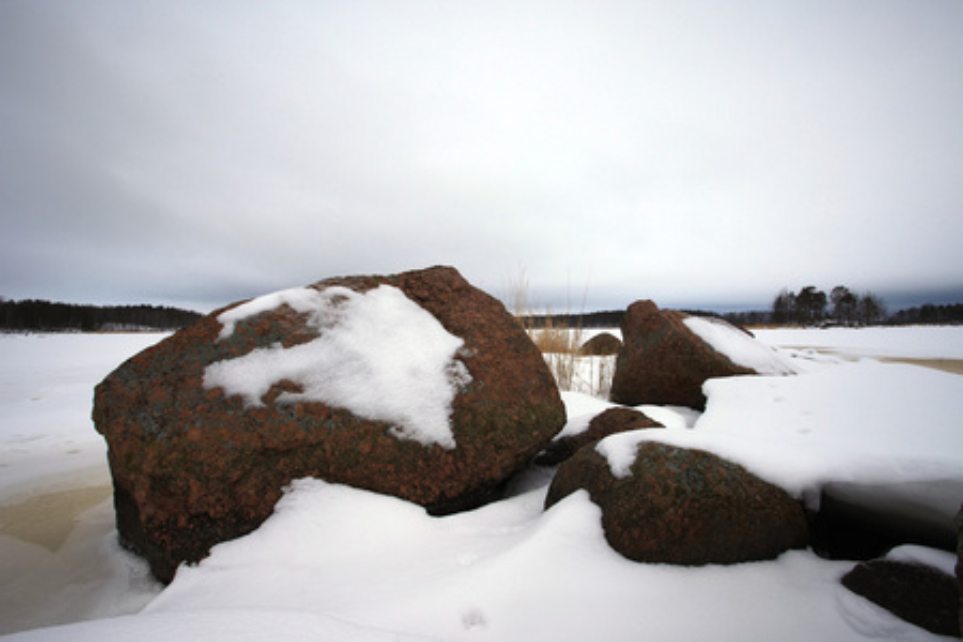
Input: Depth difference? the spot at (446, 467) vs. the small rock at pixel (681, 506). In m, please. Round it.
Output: That's about 0.4 m.
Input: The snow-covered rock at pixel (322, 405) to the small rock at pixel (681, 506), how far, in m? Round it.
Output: Approximately 1.4 m.
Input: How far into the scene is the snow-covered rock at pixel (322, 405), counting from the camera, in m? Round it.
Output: About 1.9 m from the camera.
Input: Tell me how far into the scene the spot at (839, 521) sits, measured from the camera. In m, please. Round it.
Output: Around 1.6 m.
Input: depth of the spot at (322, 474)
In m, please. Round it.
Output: About 1.8 m from the camera.
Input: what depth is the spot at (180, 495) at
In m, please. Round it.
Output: The spot at (180, 495) sits about 1.7 m away.
